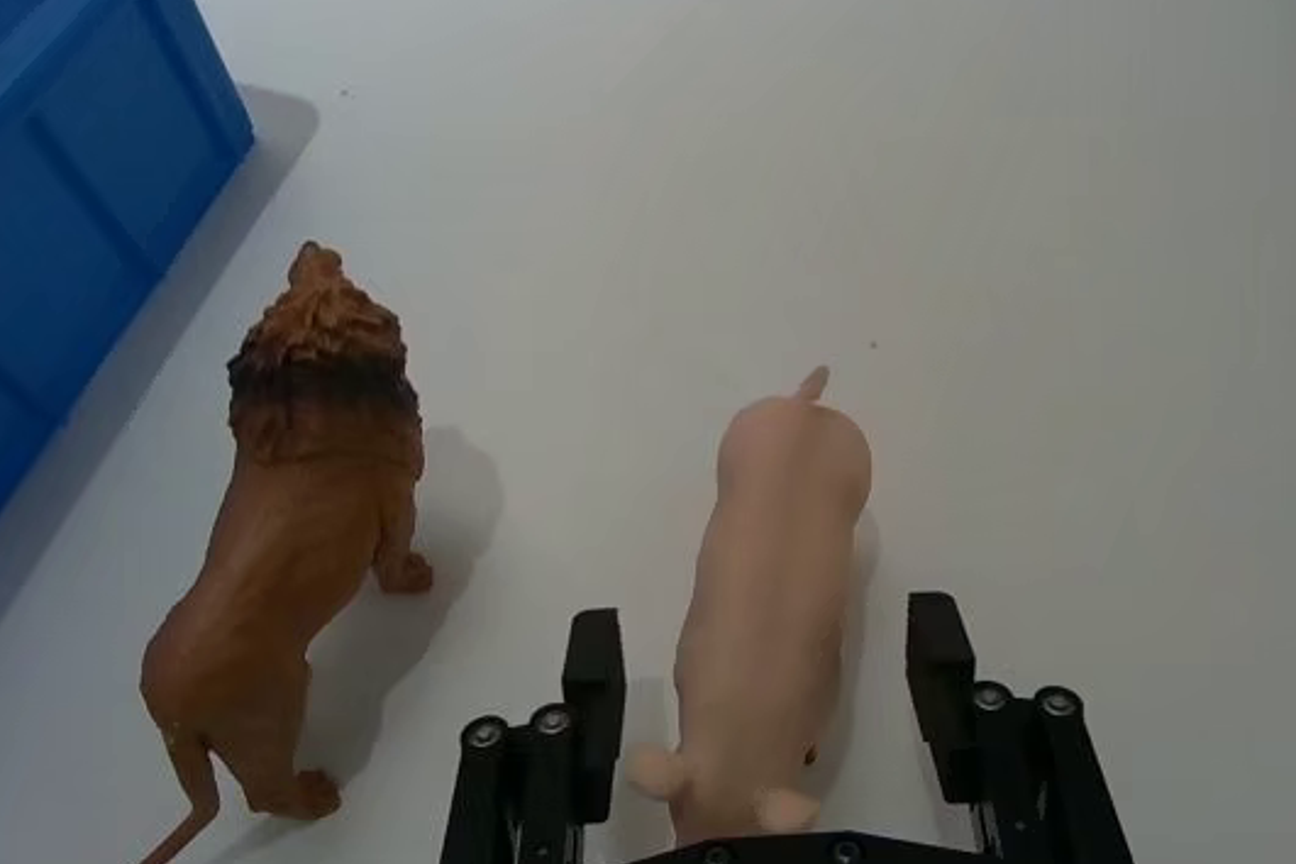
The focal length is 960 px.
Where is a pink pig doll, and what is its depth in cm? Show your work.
Pixel: (772, 565)
Edge pixels: (691, 596), (847, 623)
Size in pixels = sqrt((847 - 691)^2 + (623 - 596)^2) = 158 px
Actual size: about 2.9 cm
Distance from the camera = focal length * actual size / size in pixels = 960 * 2.9 / 158 = 17.6 cm
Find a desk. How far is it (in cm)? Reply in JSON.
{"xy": [1182, 172], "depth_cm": 29.0}
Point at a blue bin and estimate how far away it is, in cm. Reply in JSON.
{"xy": [59, 125], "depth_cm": 21.0}
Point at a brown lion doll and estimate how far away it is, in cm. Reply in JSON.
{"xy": [306, 513], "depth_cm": 16.2}
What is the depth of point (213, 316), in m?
0.25
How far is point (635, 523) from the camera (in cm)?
21.9
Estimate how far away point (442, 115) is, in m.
0.29
